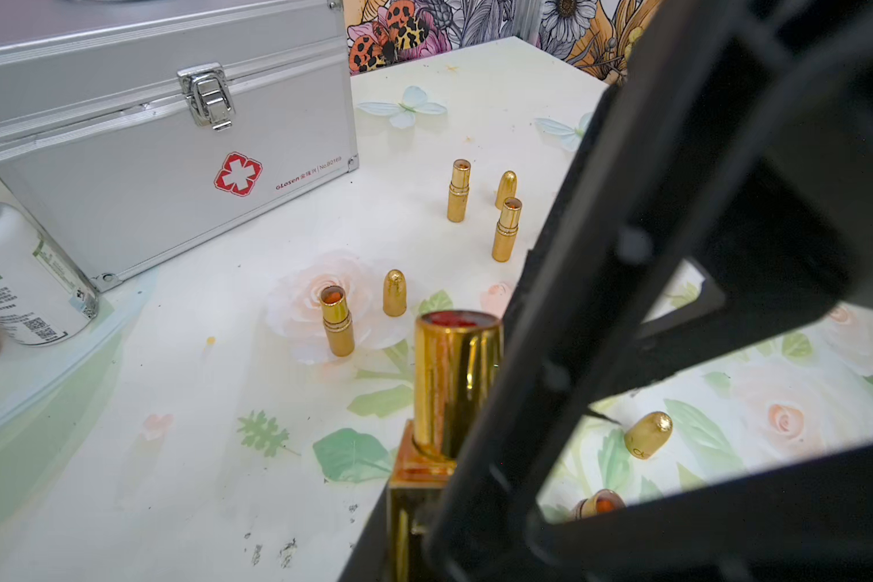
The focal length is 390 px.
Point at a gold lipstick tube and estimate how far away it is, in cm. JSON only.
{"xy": [461, 168], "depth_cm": 36.0}
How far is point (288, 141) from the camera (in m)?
0.356
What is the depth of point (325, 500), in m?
0.233
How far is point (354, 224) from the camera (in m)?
0.384
